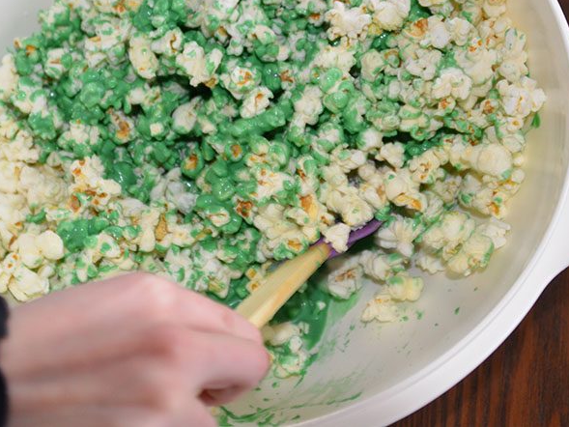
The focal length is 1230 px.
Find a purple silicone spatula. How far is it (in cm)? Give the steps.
Position in the image: (294, 277)
Edge pixels: (241, 314), (375, 219)
Span in the image = sqrt((375 - 241)^2 + (314 - 219)^2) = 164 px
Physical span ≈ 8.5 cm
Depth = focal length * physical span / span in the image = 1230 * 8.5 / 164 = 63.8 cm
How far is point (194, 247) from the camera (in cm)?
67.9
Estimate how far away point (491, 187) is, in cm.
64.2
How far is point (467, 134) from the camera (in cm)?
66.2
